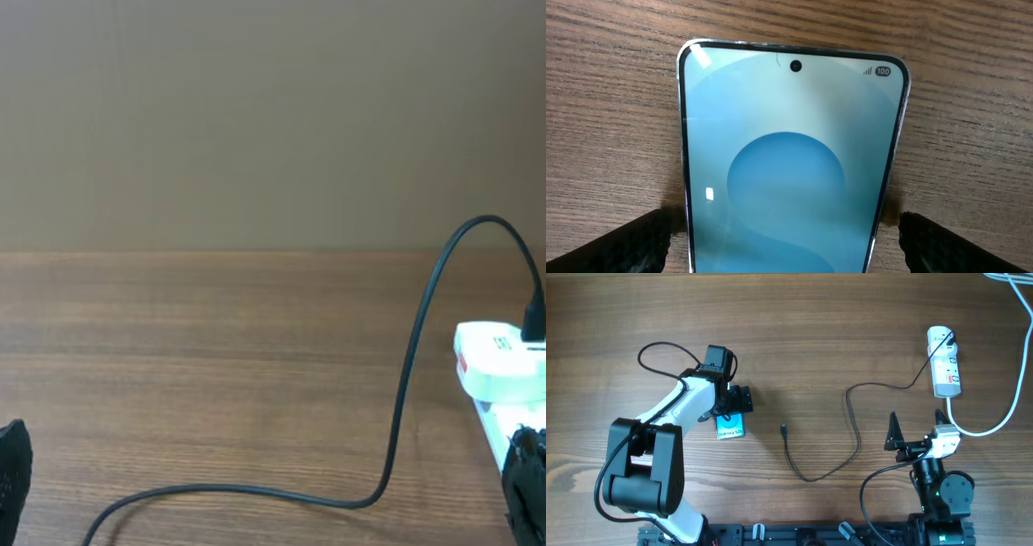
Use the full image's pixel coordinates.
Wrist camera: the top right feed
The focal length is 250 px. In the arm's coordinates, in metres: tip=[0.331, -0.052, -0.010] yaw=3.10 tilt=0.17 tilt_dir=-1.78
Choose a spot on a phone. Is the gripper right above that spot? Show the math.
Phone: at (789, 151)
Going straight down, the gripper lands at: (787, 223)
Offset right in the picture ≈ 0.001 m
Offset up in the picture ≈ 0.030 m
Picture right, in the arm's axes = (cos(yaw), sin(yaw)) = (cos(3.10), sin(3.10)) = (-0.999, 0.042)
Picture up, in the arm's axes = (-sin(yaw), cos(yaw)) = (-0.042, -0.999)
Move = offset right × picture right + offset up × picture up = 0.001 × (-0.999, 0.042) + 0.030 × (-0.042, -0.999) = (-0.002, -0.030) m
Goal = tip + move = (0.331, -0.052) + (-0.002, -0.030) = (0.329, -0.082) m
Distance to move = √((-0.002)² + (-0.030)²) = 0.030 m
Lined up (within 0.02 m)? 0.030 ≥ 0.02, so no
